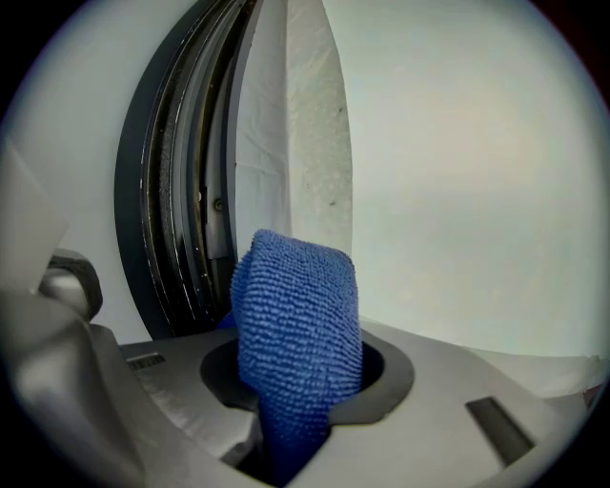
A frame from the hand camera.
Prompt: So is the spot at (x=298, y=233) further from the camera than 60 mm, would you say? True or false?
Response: true

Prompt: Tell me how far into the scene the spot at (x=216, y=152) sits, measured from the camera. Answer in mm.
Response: 73 mm

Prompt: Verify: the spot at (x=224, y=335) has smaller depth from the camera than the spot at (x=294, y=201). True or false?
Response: true

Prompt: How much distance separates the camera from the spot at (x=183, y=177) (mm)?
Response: 63 mm

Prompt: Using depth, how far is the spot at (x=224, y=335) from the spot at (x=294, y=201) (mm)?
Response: 102 mm

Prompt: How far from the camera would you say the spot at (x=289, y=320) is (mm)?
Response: 49 mm

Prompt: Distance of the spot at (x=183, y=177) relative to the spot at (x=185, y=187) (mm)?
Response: 6 mm

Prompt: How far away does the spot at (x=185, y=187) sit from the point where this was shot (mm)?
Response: 65 mm

